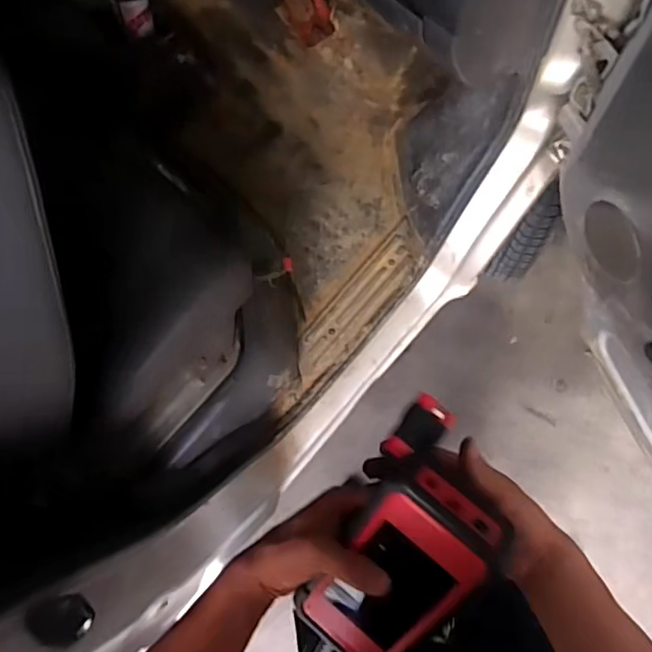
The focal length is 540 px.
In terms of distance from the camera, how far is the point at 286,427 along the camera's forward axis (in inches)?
40.53

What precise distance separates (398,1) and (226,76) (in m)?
0.728

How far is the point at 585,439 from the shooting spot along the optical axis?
55.95 inches

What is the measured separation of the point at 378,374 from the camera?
1116 millimetres

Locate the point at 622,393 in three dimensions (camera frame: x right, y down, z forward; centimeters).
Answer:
(53.9, 12.4, 91.8)

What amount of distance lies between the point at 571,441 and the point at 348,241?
85.9 cm

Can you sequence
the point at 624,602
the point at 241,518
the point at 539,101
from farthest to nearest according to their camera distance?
the point at 624,602, the point at 241,518, the point at 539,101

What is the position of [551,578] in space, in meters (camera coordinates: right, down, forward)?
(0.191, 0.213, 0.428)

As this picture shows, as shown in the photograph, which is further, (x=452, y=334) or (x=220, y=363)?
(x=452, y=334)

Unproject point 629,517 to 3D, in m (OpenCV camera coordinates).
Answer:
(0.828, 0.521, 1.362)

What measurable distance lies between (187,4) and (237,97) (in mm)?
258

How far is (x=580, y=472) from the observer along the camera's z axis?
1.401 m

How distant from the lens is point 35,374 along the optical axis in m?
0.544

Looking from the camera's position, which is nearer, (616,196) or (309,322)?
(616,196)

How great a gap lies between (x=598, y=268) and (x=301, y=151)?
644mm

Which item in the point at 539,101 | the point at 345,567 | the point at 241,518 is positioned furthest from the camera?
the point at 241,518

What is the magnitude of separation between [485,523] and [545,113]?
69.8 centimetres

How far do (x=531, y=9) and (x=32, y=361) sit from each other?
24.97 inches

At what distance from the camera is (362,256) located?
3.630 feet

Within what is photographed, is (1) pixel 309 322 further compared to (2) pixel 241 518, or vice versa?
(1) pixel 309 322

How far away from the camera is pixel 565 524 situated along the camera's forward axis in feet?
4.490

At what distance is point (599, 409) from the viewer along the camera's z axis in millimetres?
1428

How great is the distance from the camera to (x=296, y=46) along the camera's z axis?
3.930 ft
